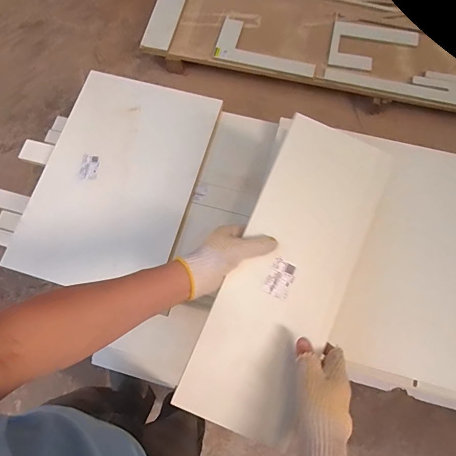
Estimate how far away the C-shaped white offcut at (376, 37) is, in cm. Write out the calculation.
Endpoints: (332, 30), (418, 45)
True size ≈ 39.3 cm
Size in pixels = √((418 - 332)² + (45 - 30)²) = 87 px
Focal length ≈ 350 px
Depth = focal length · true size / size in pixels = 350 · 39.3 / 87 = 158.1 cm
